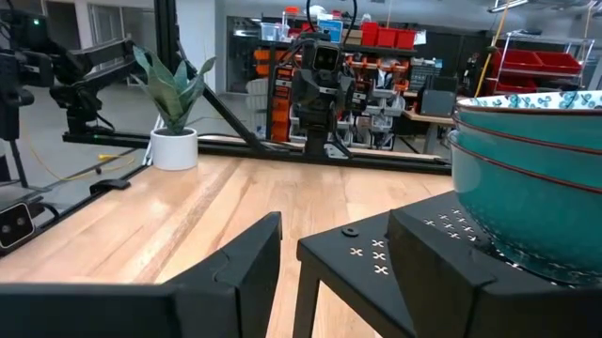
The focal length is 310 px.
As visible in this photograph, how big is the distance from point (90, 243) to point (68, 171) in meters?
2.954

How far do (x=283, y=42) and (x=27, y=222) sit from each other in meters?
2.751

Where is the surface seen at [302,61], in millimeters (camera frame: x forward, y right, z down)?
(614, 1, -221)

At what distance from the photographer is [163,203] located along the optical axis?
509 millimetres

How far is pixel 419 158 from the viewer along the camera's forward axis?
84.5 cm

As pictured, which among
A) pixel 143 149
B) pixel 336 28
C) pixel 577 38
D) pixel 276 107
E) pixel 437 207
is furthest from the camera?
pixel 577 38

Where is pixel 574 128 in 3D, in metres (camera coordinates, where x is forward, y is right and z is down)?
(0.114, 0.103, -0.016)

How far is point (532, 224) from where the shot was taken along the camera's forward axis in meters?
0.130

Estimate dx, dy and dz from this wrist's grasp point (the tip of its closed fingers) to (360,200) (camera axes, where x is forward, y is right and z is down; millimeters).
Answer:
(477, 102, 38)

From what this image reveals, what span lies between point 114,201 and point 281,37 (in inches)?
109.94

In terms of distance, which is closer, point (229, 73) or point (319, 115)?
point (319, 115)

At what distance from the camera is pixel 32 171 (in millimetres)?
2627

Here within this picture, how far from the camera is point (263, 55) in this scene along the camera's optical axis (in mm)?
2925

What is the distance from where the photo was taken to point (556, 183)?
120mm

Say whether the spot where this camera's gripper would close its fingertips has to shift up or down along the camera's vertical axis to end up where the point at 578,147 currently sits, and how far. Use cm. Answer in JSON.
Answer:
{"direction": "up", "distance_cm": 2.7}

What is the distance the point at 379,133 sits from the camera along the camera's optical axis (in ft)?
8.138

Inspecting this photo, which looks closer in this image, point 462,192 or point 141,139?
point 462,192

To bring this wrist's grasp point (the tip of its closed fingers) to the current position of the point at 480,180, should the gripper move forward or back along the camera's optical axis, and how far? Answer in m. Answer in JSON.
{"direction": "forward", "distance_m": 0.038}

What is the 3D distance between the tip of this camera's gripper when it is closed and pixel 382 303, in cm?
4.2

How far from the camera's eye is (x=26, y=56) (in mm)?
586

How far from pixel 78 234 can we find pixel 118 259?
92mm

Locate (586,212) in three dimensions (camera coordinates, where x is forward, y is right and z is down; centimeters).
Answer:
(11.6, 10.9, 1.6)

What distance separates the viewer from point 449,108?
2.410 m

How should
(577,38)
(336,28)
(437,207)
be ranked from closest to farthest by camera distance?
(437,207) → (336,28) → (577,38)

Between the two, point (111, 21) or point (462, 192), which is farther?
point (111, 21)

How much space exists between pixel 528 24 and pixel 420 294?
6476mm

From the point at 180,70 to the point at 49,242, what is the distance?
1.347 ft
